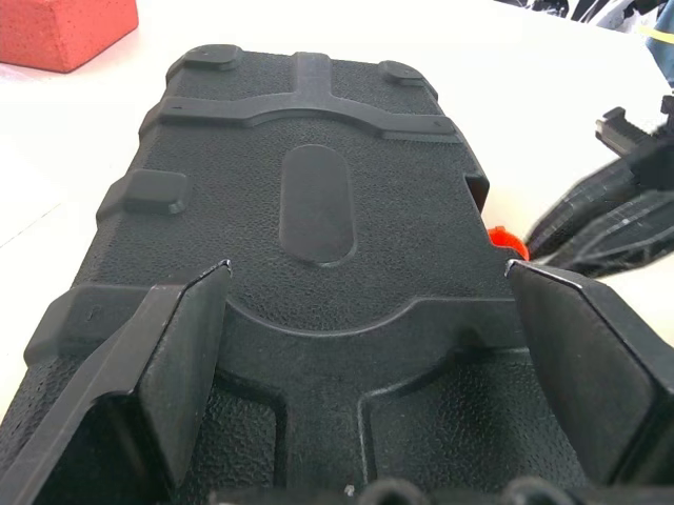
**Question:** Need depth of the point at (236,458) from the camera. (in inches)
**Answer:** 3.2

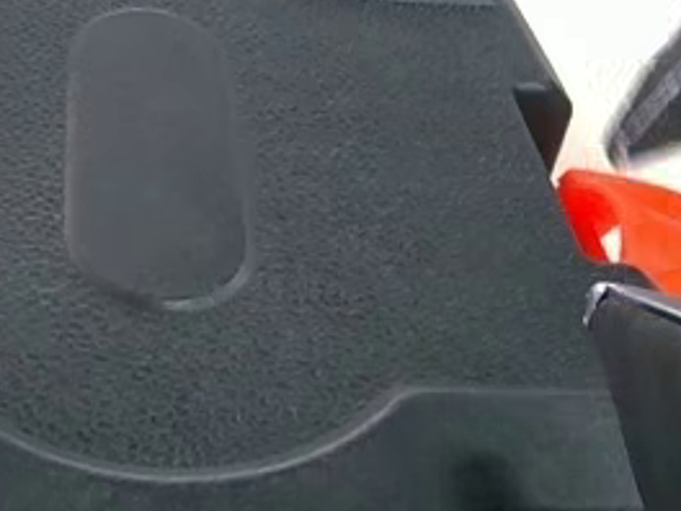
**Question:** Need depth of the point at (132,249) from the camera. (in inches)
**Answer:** 4.7

